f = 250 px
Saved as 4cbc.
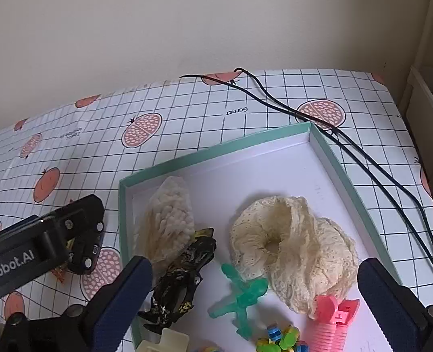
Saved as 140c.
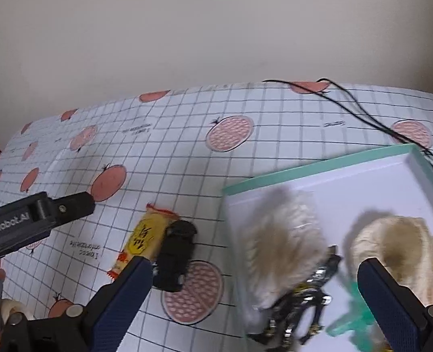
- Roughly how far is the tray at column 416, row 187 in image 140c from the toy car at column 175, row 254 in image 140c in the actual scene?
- 27.7 cm
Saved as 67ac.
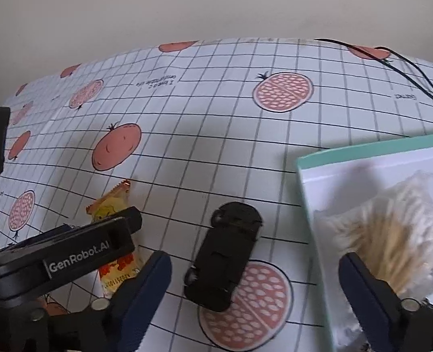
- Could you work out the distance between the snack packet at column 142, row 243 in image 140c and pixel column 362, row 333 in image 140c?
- 23.3 cm
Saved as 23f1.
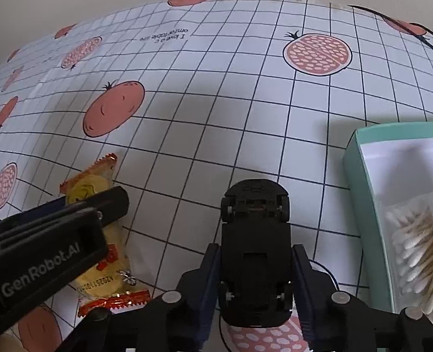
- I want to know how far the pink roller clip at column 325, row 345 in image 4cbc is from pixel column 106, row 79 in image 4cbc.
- 58.4 cm
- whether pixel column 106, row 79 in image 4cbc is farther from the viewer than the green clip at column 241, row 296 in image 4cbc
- Yes
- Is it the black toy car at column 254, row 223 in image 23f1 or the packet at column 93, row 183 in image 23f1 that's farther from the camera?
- The packet
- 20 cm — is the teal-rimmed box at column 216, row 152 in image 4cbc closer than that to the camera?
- No
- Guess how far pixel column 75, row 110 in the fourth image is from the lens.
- 23.4 cm
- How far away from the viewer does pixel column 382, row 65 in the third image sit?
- 24.8 cm
